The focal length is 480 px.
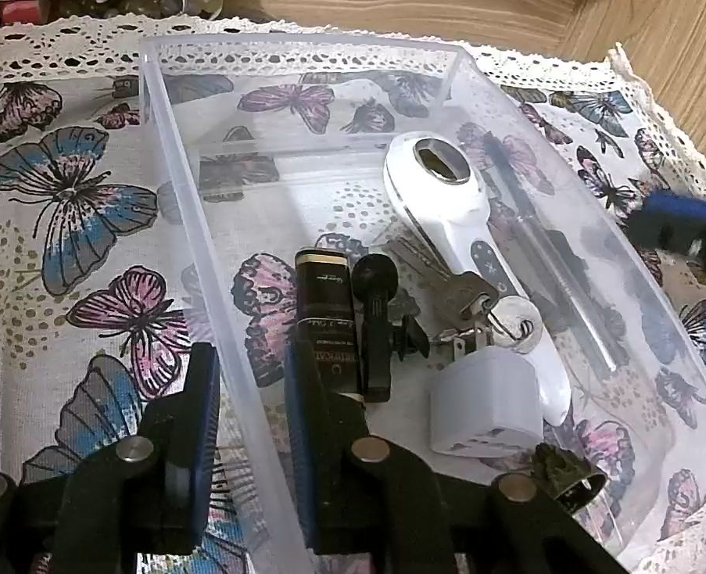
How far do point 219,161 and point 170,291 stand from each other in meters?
0.075

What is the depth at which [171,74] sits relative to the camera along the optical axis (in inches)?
6.45

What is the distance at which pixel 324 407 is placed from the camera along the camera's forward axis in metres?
0.092

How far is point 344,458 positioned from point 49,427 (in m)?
0.115

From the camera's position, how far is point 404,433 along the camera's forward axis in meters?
0.172

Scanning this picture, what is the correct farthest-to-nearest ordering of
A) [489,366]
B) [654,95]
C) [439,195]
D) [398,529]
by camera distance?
[654,95] > [439,195] > [489,366] > [398,529]

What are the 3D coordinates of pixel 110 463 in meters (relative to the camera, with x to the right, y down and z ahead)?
(-0.038, 0.031, 0.068)

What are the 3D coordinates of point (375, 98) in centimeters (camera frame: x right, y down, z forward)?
(1.3, -9.1, 22.1)

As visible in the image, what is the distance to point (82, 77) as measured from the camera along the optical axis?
20.9 cm

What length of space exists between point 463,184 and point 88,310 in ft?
0.553

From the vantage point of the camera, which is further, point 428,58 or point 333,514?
point 428,58

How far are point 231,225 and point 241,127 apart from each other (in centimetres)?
4.6

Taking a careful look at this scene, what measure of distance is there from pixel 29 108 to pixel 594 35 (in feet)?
1.747

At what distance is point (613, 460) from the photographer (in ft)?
0.625

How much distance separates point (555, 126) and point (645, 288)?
0.245 m

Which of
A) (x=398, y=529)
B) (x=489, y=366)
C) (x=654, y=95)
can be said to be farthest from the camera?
(x=654, y=95)

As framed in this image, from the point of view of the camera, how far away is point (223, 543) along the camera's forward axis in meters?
0.132

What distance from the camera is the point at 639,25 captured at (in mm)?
374

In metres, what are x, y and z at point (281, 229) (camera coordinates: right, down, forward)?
(-0.032, -0.026, 0.213)

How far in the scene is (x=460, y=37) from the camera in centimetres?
42.8

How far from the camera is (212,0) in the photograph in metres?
0.252

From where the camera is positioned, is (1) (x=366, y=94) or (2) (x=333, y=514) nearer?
(2) (x=333, y=514)

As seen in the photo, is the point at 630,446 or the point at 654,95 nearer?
the point at 630,446
